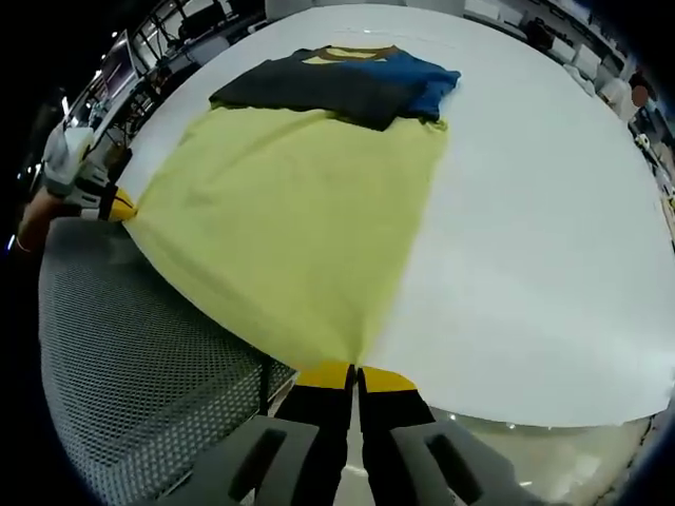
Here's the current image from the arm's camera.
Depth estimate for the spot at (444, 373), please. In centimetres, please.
around 12.6cm

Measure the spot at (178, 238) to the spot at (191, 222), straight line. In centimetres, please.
around 1.9cm

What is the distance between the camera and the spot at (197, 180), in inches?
around 7.2in

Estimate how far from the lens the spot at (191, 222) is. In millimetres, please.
around 165mm

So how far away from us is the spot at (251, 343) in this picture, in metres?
around 0.129m

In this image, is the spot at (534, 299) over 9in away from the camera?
no

